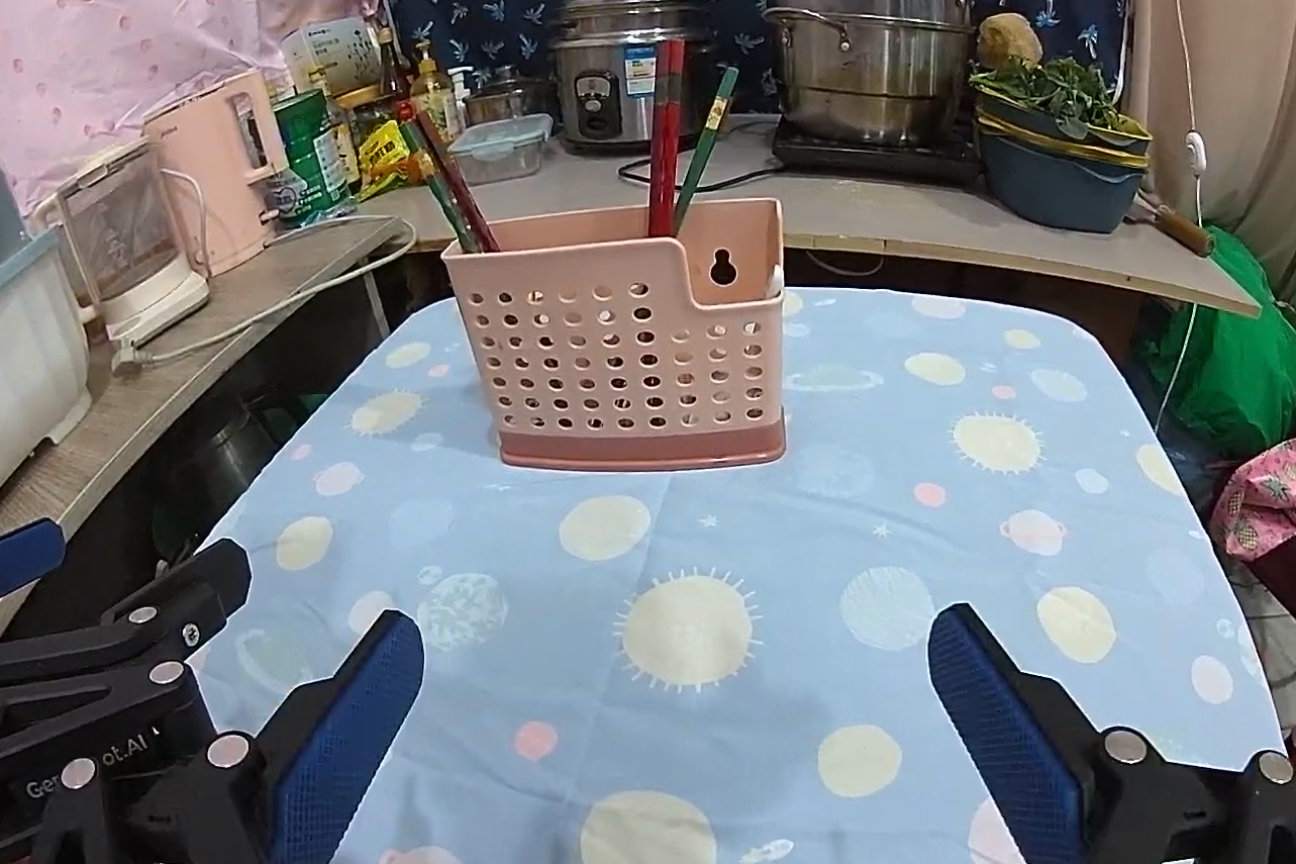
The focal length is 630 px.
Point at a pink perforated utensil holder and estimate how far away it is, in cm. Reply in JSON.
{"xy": [624, 350], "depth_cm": 34.0}
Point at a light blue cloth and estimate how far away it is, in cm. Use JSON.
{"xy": [675, 819], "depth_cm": 22.0}
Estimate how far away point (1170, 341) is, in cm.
67.6
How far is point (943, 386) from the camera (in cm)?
42.9
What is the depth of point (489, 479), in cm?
39.4
